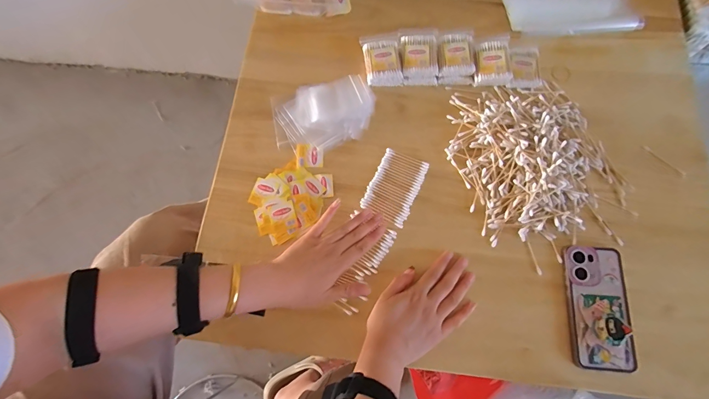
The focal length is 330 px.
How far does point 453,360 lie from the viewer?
0.448m

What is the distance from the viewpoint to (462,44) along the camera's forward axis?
21.76 inches

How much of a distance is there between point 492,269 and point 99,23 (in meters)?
1.808

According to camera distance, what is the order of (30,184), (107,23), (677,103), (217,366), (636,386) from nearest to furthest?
1. (636,386)
2. (677,103)
3. (217,366)
4. (30,184)
5. (107,23)

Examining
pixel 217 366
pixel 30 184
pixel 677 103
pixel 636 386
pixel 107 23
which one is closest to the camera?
pixel 636 386

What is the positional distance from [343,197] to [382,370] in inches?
9.63

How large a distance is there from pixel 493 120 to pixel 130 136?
3.799 feet

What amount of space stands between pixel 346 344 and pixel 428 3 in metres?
0.612

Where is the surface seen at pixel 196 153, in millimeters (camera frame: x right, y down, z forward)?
(-520, -152, 1097)

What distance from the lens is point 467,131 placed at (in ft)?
1.729

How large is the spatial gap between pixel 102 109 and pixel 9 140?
337mm

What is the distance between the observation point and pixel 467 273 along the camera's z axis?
1.564 feet

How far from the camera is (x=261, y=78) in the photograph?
23.16 inches

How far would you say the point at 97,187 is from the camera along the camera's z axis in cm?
108.0

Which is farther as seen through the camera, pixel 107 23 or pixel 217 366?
pixel 107 23

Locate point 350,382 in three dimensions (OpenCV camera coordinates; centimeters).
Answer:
(-0.4, 20.1, 36.5)

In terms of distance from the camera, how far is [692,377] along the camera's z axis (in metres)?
0.439

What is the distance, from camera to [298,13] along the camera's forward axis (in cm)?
62.0

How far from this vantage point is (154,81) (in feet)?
3.826

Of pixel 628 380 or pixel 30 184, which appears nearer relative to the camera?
pixel 628 380

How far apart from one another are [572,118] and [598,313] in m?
0.299

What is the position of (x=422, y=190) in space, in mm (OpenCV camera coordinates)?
(105, -14, 518)

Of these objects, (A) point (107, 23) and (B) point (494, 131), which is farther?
(A) point (107, 23)
